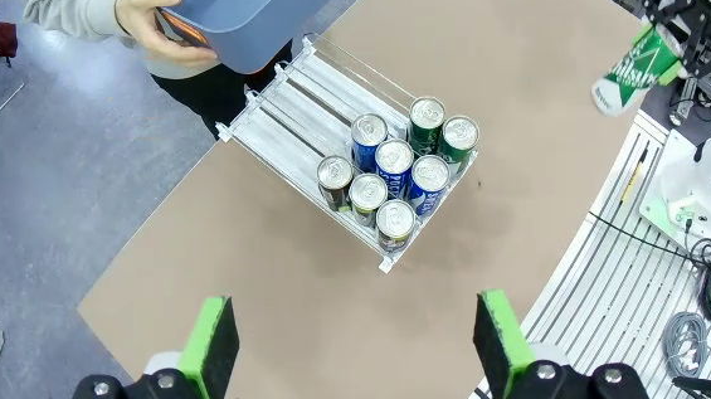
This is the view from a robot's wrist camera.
the blue can at column 432, row 173 width (inches) = 2
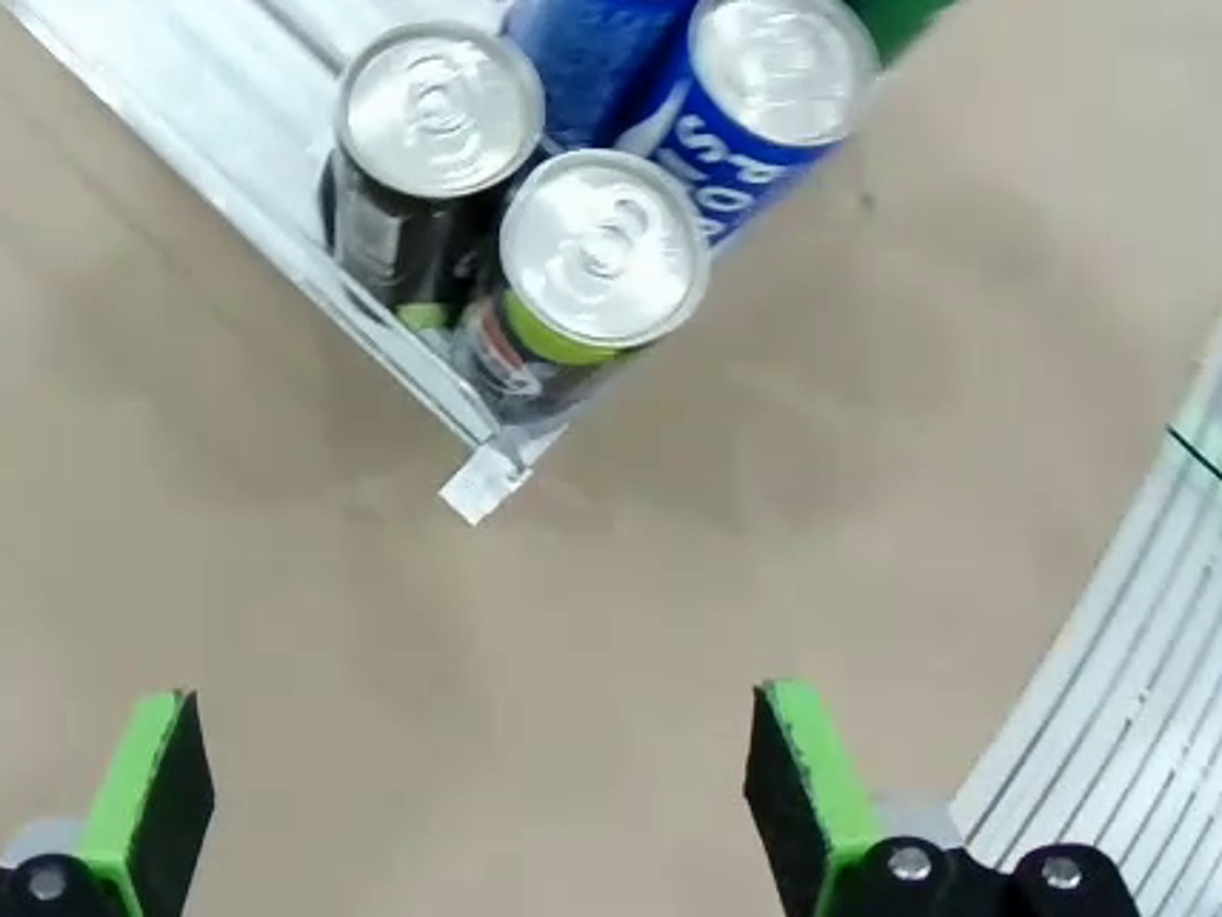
the black can at column 441, row 107 width (inches) = 2
